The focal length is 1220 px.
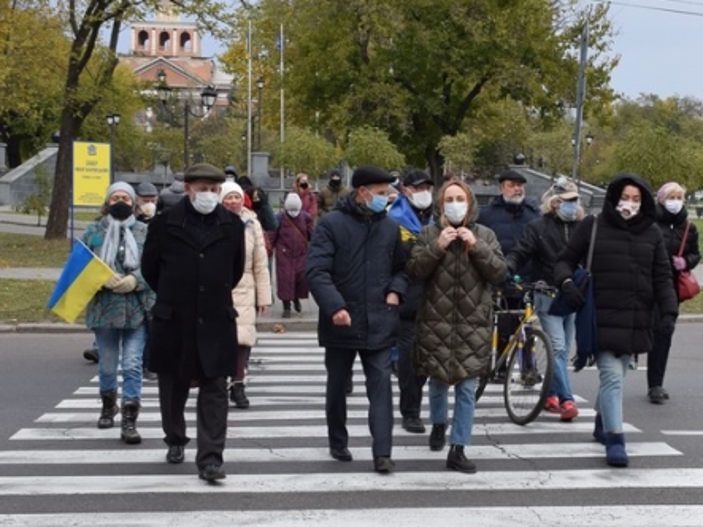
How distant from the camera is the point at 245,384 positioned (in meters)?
11.9

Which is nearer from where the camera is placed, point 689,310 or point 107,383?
point 107,383

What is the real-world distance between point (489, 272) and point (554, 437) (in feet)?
5.76

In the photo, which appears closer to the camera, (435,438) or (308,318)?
(435,438)

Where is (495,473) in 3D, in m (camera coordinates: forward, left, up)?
(7.94, -0.95, -1.38)

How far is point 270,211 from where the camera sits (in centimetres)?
1408

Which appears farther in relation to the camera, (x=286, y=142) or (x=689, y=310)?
(x=286, y=142)

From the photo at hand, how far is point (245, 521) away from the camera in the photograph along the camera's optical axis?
6.80 metres

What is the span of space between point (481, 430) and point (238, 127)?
64826 millimetres

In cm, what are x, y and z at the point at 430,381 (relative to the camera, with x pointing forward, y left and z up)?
(861, -56, -84)

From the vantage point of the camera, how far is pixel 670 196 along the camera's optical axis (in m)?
11.0

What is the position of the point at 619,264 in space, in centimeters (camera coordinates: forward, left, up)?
(804, -178, 0)

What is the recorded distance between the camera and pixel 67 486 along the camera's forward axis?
7.66 m

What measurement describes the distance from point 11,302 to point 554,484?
483 inches

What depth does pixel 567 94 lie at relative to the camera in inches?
1777

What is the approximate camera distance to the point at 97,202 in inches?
872

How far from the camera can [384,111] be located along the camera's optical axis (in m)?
45.6

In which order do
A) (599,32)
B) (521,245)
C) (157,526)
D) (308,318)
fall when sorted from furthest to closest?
(599,32) > (308,318) > (521,245) > (157,526)

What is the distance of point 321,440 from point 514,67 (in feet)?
118

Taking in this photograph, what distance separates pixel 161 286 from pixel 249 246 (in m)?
2.91

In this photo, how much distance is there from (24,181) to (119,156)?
1270 centimetres

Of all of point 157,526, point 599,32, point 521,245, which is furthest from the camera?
point 599,32

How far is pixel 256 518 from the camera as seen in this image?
6.86m
